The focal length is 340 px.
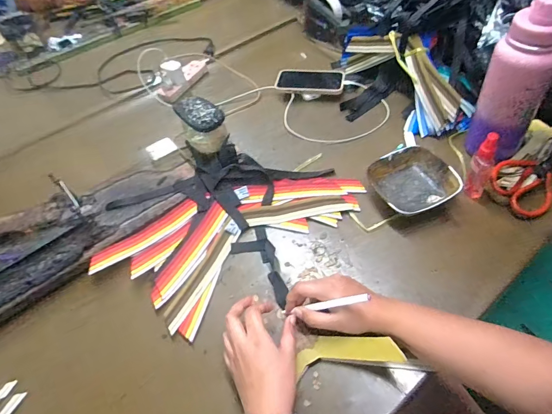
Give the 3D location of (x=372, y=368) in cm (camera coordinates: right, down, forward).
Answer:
(12.0, 19.8, 40.6)

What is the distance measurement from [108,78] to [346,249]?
84.0 cm

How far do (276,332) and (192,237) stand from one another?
8.49 inches

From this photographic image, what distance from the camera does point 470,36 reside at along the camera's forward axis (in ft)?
2.155

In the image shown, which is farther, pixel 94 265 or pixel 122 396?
pixel 94 265

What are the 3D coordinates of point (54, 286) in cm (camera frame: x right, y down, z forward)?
(-32.4, 11.9, 55.3)

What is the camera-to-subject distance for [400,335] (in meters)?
0.384

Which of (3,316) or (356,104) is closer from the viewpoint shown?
(3,316)

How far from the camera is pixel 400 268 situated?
19.33 inches

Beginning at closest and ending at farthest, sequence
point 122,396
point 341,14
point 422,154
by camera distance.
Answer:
point 122,396 < point 422,154 < point 341,14

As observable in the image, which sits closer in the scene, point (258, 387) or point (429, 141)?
point (258, 387)

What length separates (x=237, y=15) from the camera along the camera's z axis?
4.066 feet

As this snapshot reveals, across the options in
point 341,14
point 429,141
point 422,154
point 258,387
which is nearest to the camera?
point 258,387

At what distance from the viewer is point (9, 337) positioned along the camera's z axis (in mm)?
528

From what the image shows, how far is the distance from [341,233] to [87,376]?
399 mm

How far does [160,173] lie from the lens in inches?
26.80

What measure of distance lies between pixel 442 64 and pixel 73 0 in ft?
4.247

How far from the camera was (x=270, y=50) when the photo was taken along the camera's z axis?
98.5 centimetres

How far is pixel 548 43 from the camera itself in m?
0.416

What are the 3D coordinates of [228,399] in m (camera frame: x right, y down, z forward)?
(-0.056, 0.239, 0.433)

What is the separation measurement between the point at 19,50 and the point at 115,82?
1.299 feet

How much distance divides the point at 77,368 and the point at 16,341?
0.350 feet

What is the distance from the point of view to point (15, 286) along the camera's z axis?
1.820 feet
